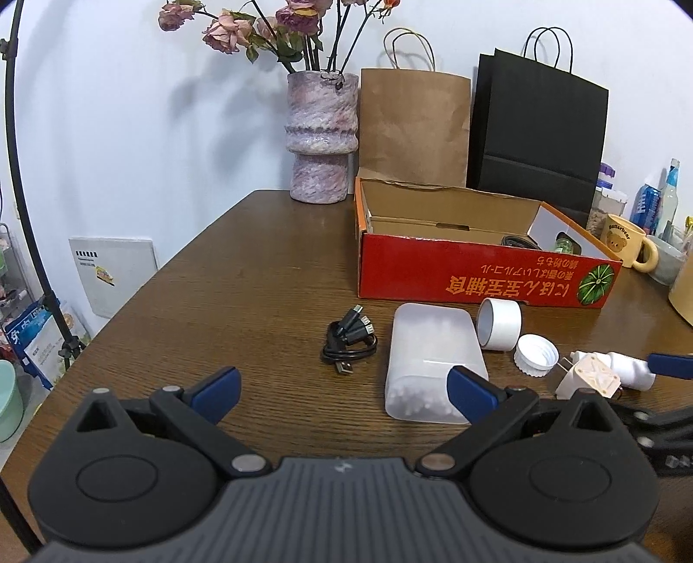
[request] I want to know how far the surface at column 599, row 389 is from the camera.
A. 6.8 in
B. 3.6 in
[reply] A
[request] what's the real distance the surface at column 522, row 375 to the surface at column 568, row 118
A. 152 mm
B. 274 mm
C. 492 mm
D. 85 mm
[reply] C
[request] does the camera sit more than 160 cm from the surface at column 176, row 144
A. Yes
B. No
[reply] B
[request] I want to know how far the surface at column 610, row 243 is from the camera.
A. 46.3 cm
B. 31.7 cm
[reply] A
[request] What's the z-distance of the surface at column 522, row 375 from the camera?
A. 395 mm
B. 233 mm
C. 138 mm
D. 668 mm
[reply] B
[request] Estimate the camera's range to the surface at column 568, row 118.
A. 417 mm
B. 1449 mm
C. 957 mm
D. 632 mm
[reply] A
